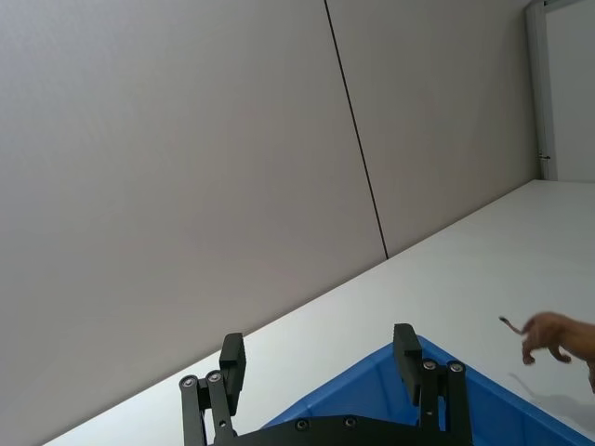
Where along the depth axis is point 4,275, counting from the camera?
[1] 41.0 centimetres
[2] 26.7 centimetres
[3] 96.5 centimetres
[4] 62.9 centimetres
[1] 41.0 centimetres
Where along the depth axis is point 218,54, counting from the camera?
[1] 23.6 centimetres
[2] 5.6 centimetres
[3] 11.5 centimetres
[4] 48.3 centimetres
[4] 48.3 centimetres
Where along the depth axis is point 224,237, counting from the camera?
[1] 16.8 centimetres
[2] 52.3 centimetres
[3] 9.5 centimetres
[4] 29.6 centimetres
[2] 52.3 centimetres
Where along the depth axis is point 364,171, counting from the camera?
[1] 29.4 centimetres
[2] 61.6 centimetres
[2] 61.6 centimetres
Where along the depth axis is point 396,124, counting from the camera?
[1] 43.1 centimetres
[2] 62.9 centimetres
[2] 62.9 centimetres
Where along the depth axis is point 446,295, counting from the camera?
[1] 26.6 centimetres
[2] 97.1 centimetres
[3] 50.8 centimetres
[3] 50.8 centimetres
